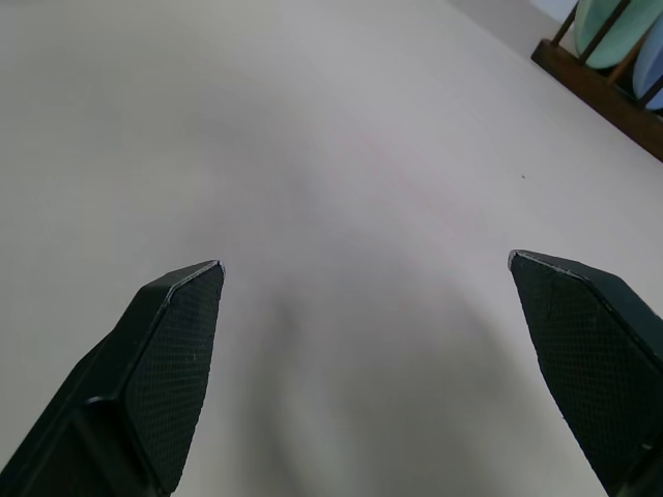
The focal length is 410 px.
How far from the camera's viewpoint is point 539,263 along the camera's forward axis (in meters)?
0.089

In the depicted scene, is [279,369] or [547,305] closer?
[547,305]

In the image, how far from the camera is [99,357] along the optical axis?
61 millimetres

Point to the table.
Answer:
[342,155]

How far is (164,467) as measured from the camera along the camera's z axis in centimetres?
6.7

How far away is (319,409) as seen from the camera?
0.430ft

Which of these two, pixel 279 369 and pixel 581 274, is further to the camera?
pixel 279 369

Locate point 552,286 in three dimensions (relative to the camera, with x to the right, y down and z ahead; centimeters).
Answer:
(4.6, 0.8, 8.3)

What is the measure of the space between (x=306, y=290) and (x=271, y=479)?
0.065 m

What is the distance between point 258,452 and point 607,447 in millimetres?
89

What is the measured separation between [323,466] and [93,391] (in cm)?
8.6

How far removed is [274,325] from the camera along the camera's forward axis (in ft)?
0.472

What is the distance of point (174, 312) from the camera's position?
7.2 cm

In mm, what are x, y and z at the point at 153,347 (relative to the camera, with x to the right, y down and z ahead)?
(-28, 16, 65)

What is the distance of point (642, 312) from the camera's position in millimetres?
65

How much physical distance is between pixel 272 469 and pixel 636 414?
0.093 meters

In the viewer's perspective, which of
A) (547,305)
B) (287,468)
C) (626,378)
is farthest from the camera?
(287,468)

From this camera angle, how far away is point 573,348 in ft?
0.249
